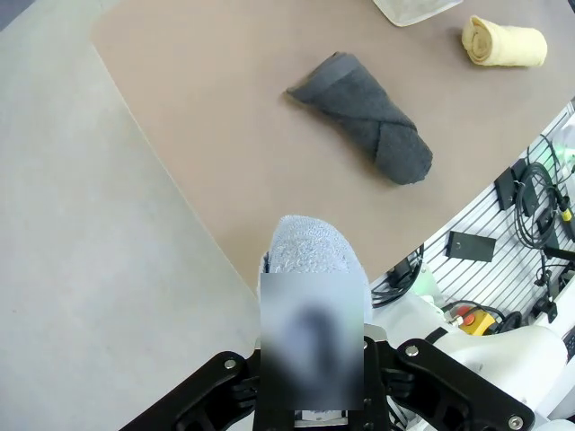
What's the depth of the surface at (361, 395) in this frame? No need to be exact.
Around 8 centimetres

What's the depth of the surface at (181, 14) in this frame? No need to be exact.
Around 40 centimetres

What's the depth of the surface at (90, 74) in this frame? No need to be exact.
Around 113 centimetres

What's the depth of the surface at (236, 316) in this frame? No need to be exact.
Around 134 centimetres

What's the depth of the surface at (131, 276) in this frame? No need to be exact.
Around 124 centimetres

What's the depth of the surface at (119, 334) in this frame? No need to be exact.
Around 126 centimetres

